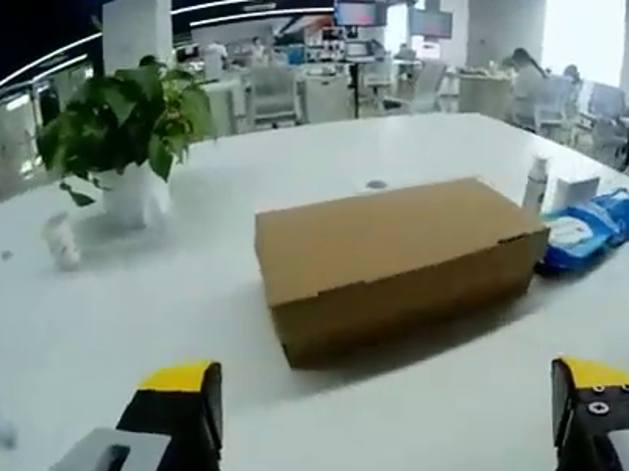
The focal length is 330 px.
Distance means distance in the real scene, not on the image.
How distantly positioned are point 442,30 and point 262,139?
3.405m

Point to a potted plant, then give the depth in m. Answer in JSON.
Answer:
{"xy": [125, 144], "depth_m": 0.469}

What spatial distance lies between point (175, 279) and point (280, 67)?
2.956 m

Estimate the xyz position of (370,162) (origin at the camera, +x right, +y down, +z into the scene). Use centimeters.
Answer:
(12.9, -17.0, 74.8)

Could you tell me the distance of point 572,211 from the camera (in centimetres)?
41.4

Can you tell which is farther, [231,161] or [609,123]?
[609,123]

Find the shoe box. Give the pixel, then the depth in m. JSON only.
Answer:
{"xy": [398, 262], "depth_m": 0.281}

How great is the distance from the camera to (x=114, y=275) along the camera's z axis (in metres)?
0.463

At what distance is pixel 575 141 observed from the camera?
3.092 m

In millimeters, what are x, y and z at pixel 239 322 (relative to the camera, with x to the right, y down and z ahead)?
(-89, 98, 363)

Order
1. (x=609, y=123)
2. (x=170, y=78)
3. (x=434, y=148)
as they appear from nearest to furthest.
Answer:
(x=170, y=78), (x=434, y=148), (x=609, y=123)

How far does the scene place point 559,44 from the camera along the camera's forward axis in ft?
11.675

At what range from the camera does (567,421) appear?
0.063 meters

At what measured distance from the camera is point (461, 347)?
29.3 centimetres

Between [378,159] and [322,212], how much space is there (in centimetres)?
44.5

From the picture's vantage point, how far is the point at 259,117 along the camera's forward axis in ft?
10.001

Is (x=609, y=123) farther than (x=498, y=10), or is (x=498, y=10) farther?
(x=498, y=10)

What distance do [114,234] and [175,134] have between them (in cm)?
23.5

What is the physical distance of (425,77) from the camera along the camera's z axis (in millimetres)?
2381

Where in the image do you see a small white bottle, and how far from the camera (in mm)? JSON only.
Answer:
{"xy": [536, 183], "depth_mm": 414}
